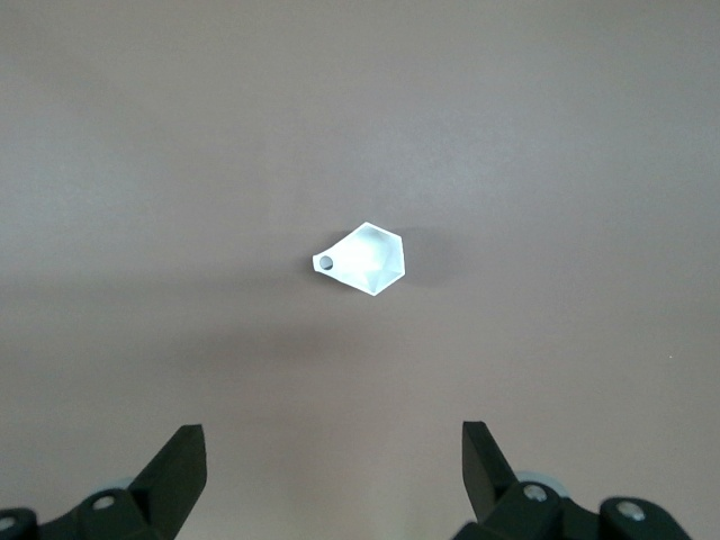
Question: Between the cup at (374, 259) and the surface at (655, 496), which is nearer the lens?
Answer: the cup at (374, 259)

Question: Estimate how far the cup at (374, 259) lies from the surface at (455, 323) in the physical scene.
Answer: 15.8cm

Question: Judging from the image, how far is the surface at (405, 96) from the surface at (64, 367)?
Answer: 62.8cm

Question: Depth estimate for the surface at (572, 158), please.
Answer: 58.1cm

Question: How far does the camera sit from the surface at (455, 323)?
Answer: 61.8cm

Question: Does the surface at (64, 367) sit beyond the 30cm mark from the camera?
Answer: yes

